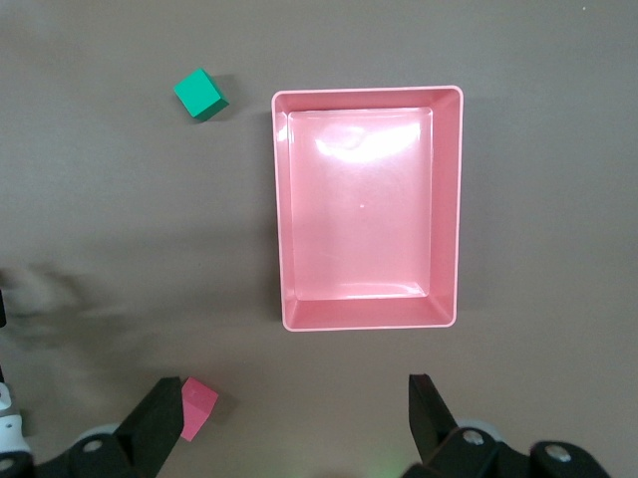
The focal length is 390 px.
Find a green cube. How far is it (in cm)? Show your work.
Position in the image: (197, 92)
Edge pixels: (185, 106), (216, 85)
Span in pixels = √((216 - 185)² + (106 - 85)²) = 37 px
Physical span ≈ 5.2 cm
Depth = focal length · physical span / span in pixels = 390 · 5.2 / 37 = 54.8 cm
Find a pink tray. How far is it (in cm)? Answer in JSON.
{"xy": [369, 158], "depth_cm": 59.4}
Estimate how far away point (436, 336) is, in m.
0.647
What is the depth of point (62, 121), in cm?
58.8
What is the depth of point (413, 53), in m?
0.565
